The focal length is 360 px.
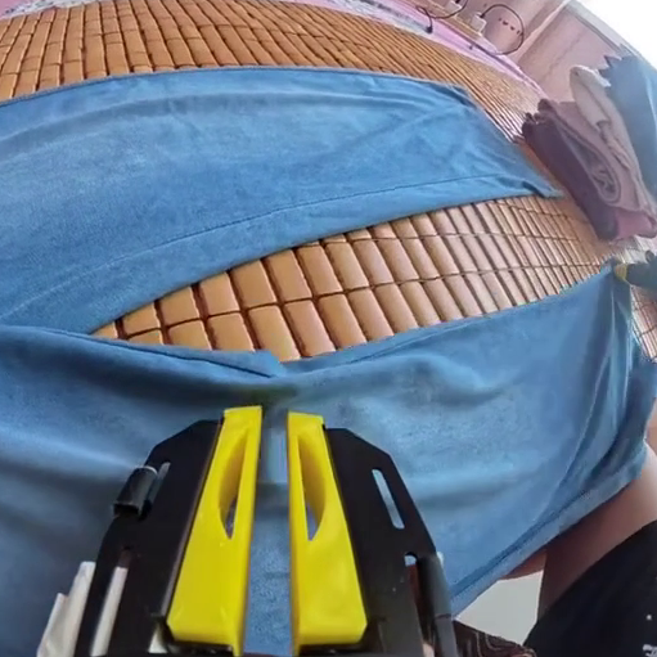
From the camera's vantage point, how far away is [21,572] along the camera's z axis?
0.360ft

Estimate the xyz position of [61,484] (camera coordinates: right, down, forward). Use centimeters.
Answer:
(-13.6, 7.4, 13.9)

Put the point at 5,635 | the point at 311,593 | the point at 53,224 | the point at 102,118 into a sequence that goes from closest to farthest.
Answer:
the point at 311,593 < the point at 5,635 < the point at 53,224 < the point at 102,118

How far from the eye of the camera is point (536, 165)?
59.3cm

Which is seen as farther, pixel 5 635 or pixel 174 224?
pixel 174 224

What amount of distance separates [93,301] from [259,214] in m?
0.132

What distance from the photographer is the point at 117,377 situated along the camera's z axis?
0.570ft

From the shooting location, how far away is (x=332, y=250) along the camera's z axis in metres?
0.281

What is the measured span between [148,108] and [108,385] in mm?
279

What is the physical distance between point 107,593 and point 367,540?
57 mm

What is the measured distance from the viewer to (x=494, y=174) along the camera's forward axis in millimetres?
471

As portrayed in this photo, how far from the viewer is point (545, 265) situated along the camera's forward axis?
0.421 m

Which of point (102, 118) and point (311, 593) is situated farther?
point (102, 118)

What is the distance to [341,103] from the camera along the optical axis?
413mm

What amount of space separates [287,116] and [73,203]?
238mm

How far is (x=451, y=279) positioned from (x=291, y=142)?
0.196 m

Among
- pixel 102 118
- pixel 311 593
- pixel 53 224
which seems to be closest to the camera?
pixel 311 593

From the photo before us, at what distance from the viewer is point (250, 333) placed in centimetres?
22.0

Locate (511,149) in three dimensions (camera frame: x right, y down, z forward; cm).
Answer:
(31.8, -31.8, 56.6)

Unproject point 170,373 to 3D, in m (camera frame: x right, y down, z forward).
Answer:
(-0.084, 0.022, 0.181)

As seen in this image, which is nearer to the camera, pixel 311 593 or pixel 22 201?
pixel 311 593

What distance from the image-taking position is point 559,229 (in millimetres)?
498

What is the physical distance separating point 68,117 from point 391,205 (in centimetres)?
31.1
